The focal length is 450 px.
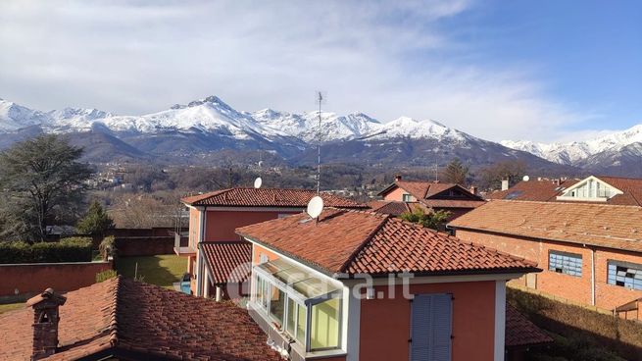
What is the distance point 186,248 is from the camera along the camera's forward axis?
82.5 ft

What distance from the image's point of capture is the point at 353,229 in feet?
33.6

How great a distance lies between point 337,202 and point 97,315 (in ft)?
53.8

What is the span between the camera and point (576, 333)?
14508 mm

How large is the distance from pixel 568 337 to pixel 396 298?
8.91m

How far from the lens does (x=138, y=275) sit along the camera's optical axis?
2758 cm

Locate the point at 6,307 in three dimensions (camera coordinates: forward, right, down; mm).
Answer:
(20297, -14155, 5711)

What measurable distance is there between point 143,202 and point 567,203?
156 feet

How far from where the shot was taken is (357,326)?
7.79 meters

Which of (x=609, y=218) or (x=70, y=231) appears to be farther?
(x=70, y=231)

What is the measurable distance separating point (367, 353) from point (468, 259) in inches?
103

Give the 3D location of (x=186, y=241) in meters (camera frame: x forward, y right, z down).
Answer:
(28.75, -8.56, 3.90)

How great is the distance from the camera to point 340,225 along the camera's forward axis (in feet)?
36.1

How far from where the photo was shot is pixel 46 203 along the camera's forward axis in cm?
3253

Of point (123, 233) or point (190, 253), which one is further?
point (123, 233)

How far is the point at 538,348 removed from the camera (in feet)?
39.9

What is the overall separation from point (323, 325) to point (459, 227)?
73.8 feet

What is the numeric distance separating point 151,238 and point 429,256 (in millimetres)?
32965

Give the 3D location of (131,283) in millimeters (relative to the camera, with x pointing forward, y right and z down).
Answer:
(11484, -4816, 2632)

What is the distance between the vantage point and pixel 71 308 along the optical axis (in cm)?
995

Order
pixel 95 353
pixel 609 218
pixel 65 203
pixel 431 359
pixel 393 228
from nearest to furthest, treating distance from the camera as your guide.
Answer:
pixel 95 353, pixel 431 359, pixel 393 228, pixel 609 218, pixel 65 203

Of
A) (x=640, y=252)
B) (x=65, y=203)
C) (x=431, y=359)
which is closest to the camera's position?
(x=431, y=359)

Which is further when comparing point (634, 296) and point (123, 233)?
point (123, 233)
